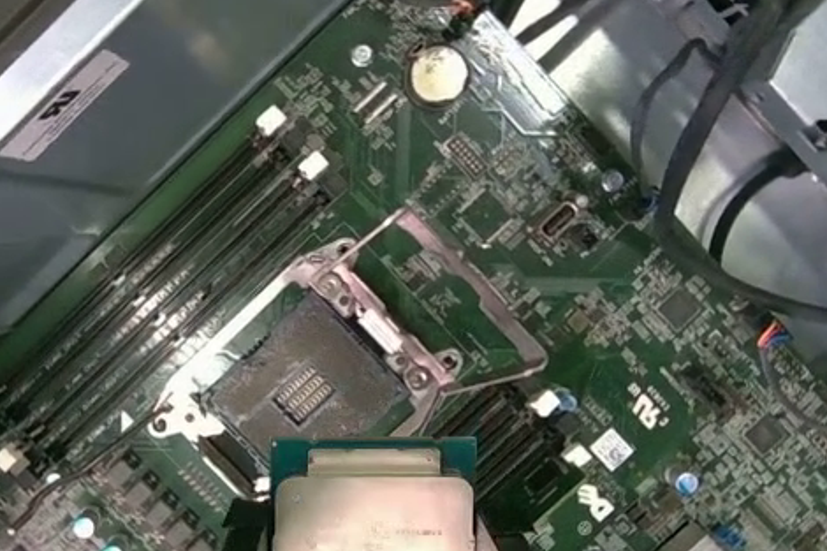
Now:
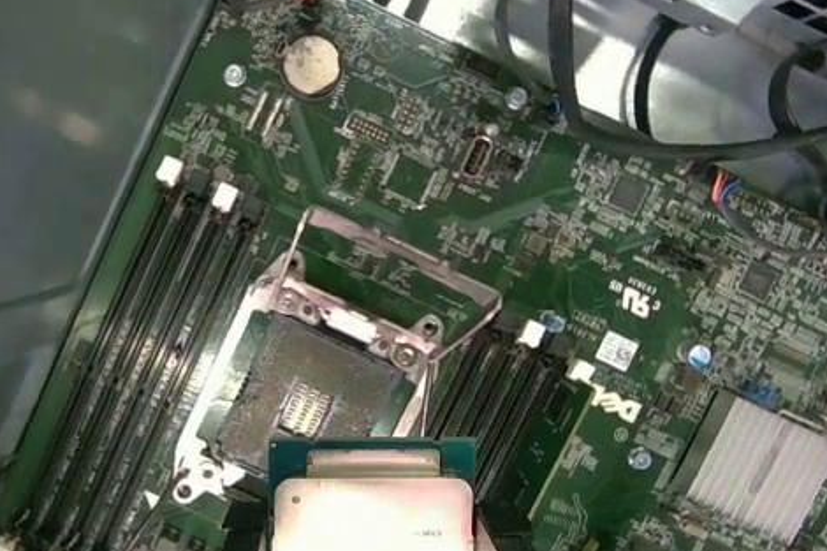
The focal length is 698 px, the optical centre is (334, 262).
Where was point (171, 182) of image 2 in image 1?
[268, 131]
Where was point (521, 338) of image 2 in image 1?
[533, 404]
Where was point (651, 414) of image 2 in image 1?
[620, 520]
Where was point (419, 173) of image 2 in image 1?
[497, 214]
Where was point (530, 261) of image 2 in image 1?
[566, 335]
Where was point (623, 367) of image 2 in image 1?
[612, 466]
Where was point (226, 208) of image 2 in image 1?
[309, 176]
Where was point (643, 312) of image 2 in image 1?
[649, 423]
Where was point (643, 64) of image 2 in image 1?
[737, 195]
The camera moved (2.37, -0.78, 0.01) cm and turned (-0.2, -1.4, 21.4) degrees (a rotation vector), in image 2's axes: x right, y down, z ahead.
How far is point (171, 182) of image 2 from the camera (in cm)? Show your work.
In image 1: (268, 131)
Lens distortion: small
With the camera's turn undone = (268, 131) rotated by (0.2, 1.4, -21.4) degrees = (241, 159)
Disparity in x = 241 - 171 = 70 px
Pixels from centre = 241 - 334 = -93 px
Depth = (focal length * move right - pixels from centre * move ahead) / disparity = (698 * 2.37 - (-93) * 0.01) / 70 = (1654.26 - (-0.93)) / 70 = 1655.19 / 70 = 23.6 cm
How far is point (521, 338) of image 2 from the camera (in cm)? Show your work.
In image 1: (533, 404)
Lens distortion: small
With the camera's turn undone = (533, 404) rotated by (0.2, 1.4, -21.4) degrees = (589, 316)
Disparity in x = 589 - 521 = 68 px
Pixels from centre = 589 - 334 = 255 px
Depth = (focal length * move right - pixels from centre * move ahead) / disparity = (698 * 2.37 - 255 * 0.01) / 68 = (1654.26 - 2.55) / 68 = 1651.71 / 68 = 24.3 cm
